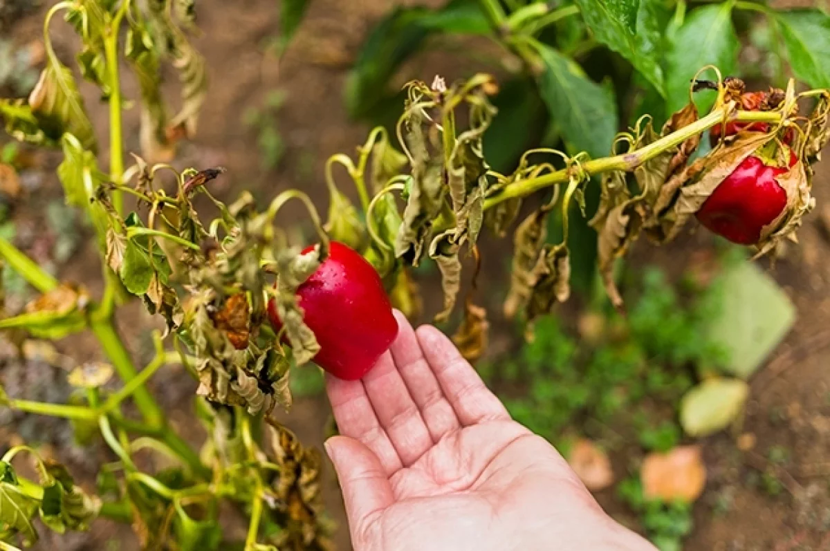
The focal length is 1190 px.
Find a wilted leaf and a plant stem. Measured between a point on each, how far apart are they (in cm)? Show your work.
Wilted leaf: pixel (420, 194), depth ≈ 61.0 cm
Plant stem: pixel (633, 156), depth ≈ 64.5 cm
Offset across the image ≈ 11.8 cm
Depth offset = 64.5 - 61.0 = 3.5 cm
Total distance = sqrt(offset across the image^2 + depth offset^2) = sqrt(11.8^2 + 3.5^2) = 12.3 cm
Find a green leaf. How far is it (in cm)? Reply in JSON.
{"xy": [750, 318], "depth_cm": 109.9}
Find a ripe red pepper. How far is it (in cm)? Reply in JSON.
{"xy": [344, 313], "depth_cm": 66.7}
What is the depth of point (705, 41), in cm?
72.5
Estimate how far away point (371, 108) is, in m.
1.06
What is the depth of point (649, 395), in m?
1.10
